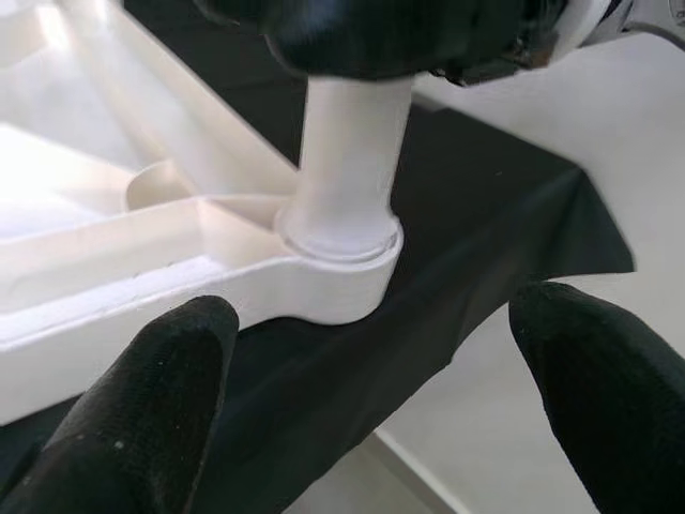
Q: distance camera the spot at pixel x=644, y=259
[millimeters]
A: roughly 404 millimeters
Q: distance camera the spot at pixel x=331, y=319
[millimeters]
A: roughly 209 millimeters
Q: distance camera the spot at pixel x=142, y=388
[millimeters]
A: roughly 63 millimeters
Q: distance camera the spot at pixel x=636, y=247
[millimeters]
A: roughly 405 millimeters
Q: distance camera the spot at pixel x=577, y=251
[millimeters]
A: roughly 420 millimeters
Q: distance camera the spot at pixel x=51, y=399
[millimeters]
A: roughly 142 millimeters
